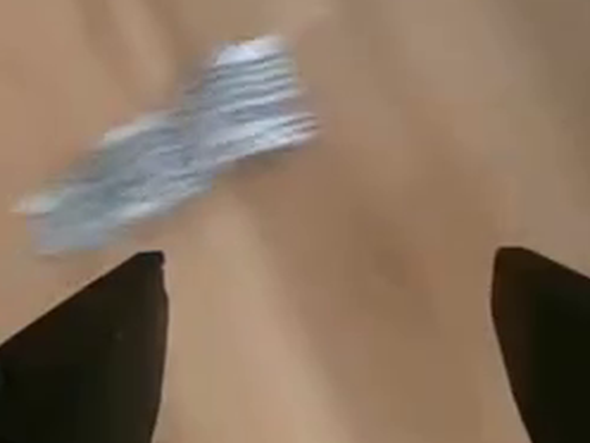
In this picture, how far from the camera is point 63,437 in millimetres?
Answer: 66mm
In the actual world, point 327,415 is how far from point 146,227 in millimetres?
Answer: 66mm
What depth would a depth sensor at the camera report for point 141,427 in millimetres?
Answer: 92mm
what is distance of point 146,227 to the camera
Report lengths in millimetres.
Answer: 203mm
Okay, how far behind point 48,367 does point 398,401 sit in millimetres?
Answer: 116mm
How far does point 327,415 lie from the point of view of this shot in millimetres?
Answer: 192mm
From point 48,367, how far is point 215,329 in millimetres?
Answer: 130mm
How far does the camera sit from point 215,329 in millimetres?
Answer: 199mm
